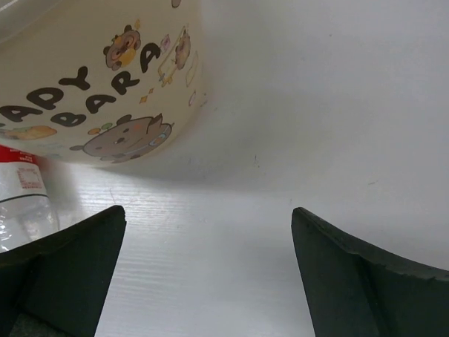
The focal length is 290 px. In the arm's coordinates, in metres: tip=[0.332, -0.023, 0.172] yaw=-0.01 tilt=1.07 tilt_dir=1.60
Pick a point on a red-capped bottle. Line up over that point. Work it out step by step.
Red-capped bottle: pixel (14, 211)
Spot straight below the gripper: (223, 223)
Gap right in the picture ≈ -0.188 m
Gap up in the picture ≈ 0.008 m
Picture right, in the arm's axes = (cos(yaw), sin(yaw)) = (cos(-0.01), sin(-0.01)) = (1.000, -0.010)
Picture up, in the arm's axes = (-sin(yaw), cos(yaw)) = (0.010, 1.000)
Move = gap right * picture right + gap up * picture up = -0.188 * (1.000, -0.010) + 0.008 * (0.010, 1.000) = (-0.188, 0.010) m
Goal = tip + move = (0.332, -0.023) + (-0.188, 0.010) = (0.144, -0.013) m
Length of the move = sqrt((-0.188)^2 + 0.010^2) = 0.188 m
Already lined up (within 0.02 m)? 0.188 >= 0.02, so no
